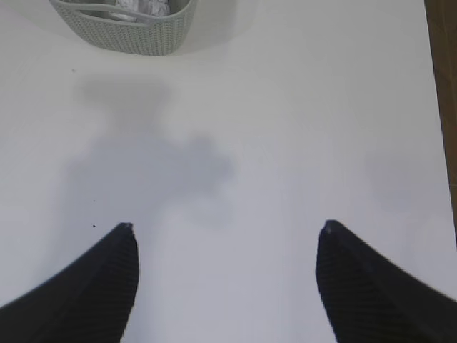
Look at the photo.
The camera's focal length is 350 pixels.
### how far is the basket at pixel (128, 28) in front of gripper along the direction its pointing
About 28.0 centimetres

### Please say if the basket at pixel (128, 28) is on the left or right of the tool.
Left

